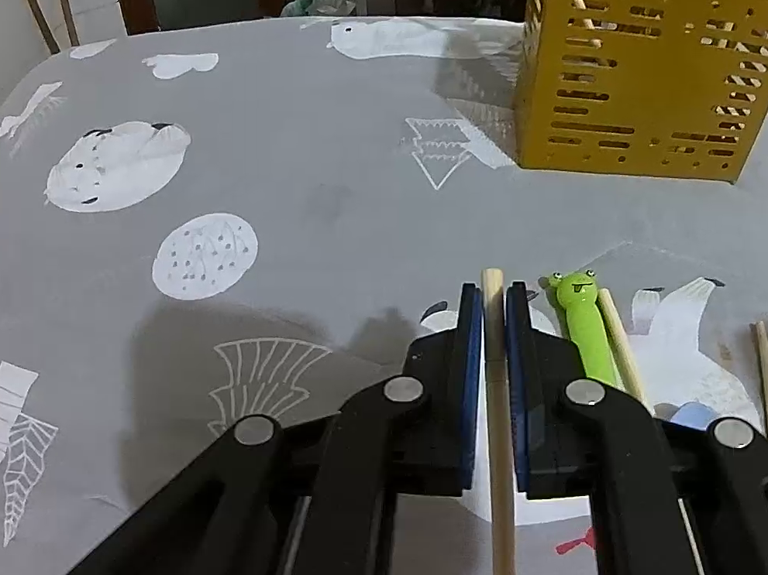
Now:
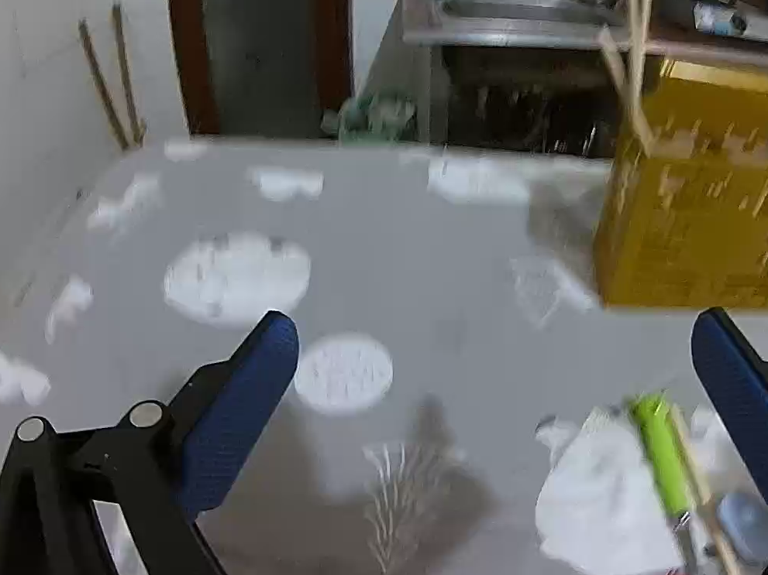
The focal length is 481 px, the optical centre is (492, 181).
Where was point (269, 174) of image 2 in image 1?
[165, 57]
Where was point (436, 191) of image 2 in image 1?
[335, 53]
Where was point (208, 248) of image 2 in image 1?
[91, 142]
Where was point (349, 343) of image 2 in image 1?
[215, 218]
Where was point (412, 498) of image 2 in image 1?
[264, 406]
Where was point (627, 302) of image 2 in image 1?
[547, 165]
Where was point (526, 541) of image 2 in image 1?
hidden
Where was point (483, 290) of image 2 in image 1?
[374, 153]
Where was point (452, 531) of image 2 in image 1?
hidden
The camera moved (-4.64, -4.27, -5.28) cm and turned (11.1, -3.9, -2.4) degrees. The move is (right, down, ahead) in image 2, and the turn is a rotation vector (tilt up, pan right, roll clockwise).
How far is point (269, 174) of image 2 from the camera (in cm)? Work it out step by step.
Same point in image 1: (165, 57)
Lens distortion: too large to triangulate
Depth ≈ 43.6 cm
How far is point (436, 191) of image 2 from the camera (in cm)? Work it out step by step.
Same point in image 1: (335, 53)
Lens distortion: too large to triangulate
Depth ≈ 43.7 cm
